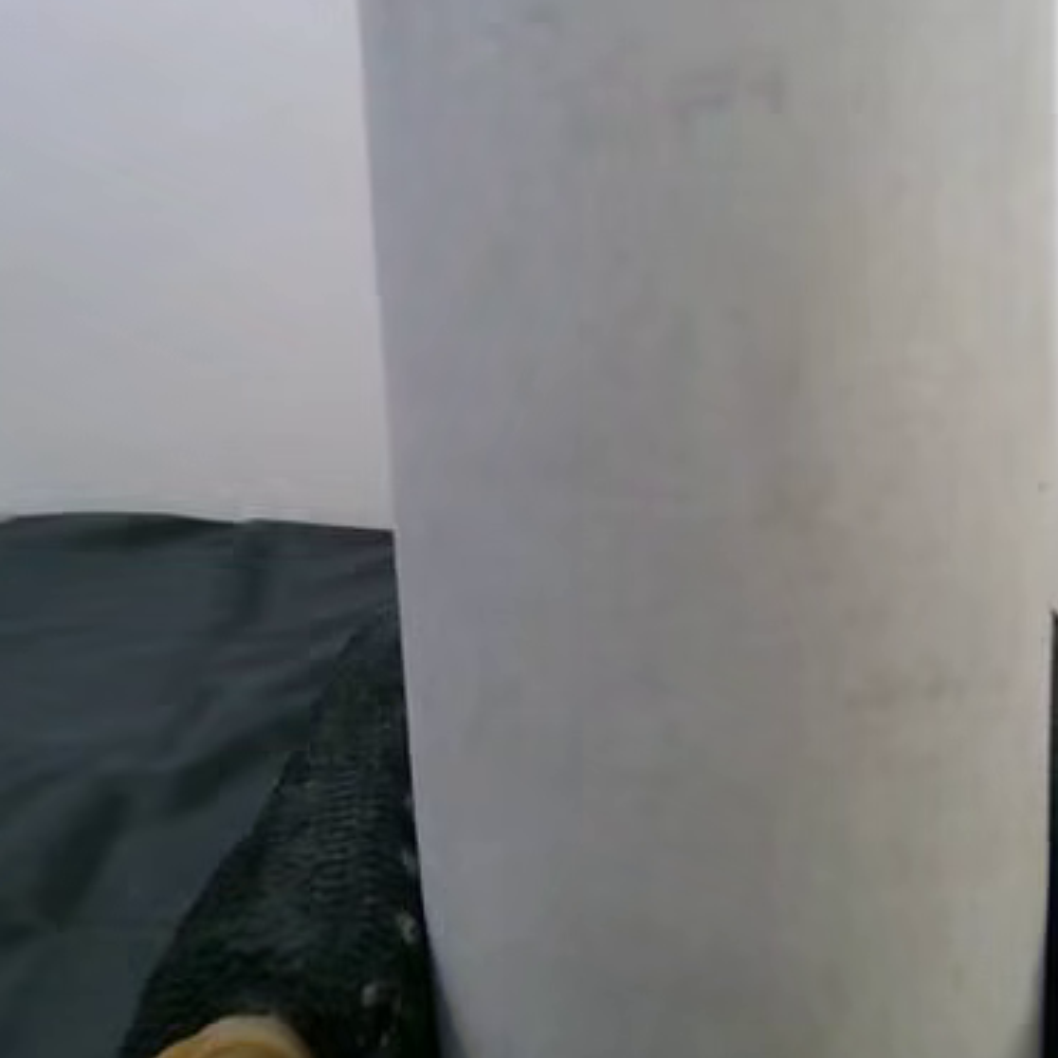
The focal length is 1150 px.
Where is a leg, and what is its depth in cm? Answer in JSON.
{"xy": [709, 584], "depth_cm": 5.3}
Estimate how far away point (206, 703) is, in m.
0.446
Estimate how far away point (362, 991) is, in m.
0.056
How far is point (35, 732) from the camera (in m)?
0.410
